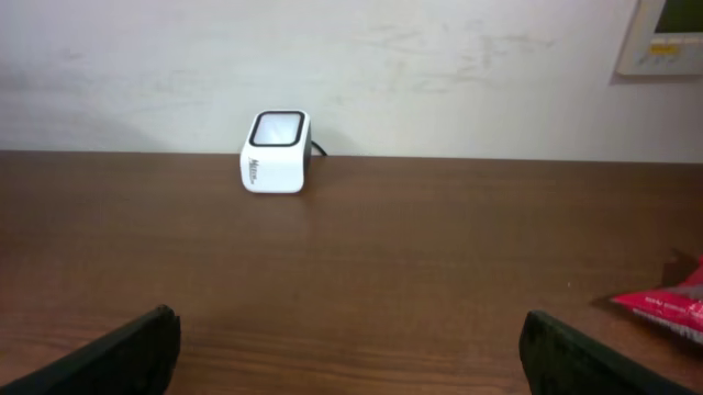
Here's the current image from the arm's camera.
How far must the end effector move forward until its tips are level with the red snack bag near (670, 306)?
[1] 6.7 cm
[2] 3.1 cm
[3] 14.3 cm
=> [3]
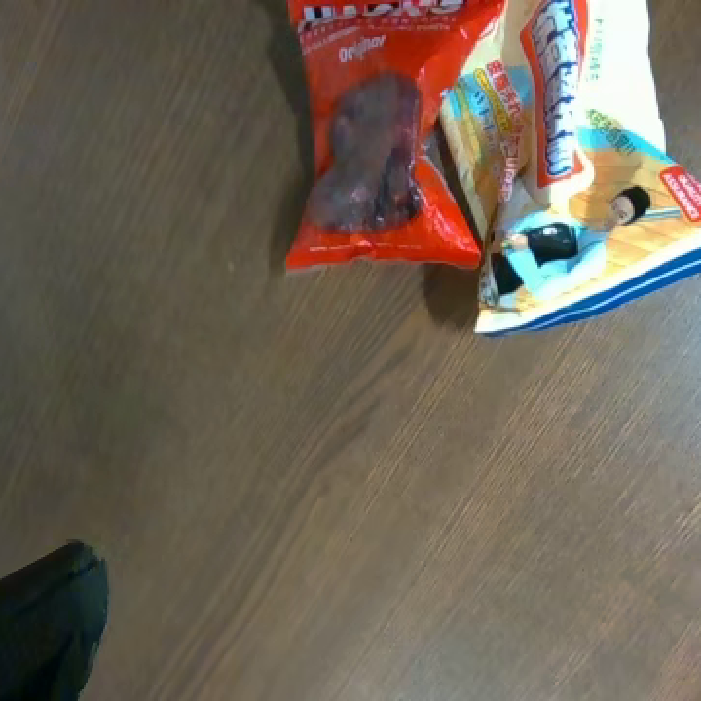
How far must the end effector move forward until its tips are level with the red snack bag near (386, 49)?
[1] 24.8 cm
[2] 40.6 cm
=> [1]
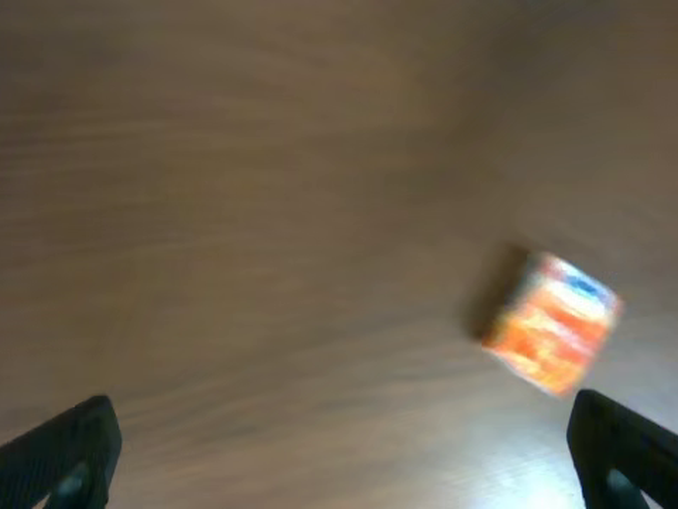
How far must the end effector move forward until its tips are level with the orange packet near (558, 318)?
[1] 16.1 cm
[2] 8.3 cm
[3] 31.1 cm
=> [1]
